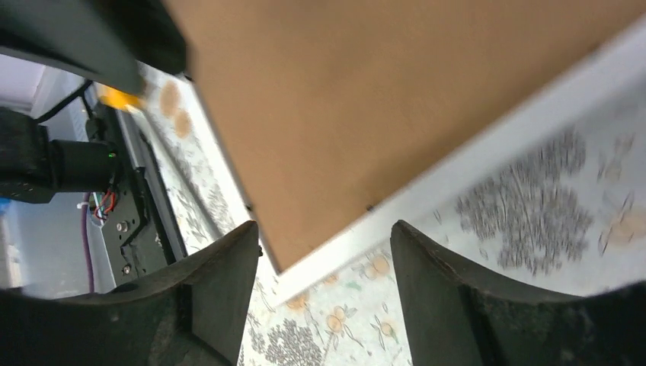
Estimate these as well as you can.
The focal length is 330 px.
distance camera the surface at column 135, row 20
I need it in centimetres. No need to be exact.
12 cm.
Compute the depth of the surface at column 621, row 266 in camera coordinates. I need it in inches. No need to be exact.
6 in.
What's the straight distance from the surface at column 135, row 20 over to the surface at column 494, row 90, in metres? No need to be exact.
0.16 m.
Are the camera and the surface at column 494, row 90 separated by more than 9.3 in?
No.
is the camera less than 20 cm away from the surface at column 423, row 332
Yes.
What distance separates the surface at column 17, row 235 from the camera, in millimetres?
674 mm.
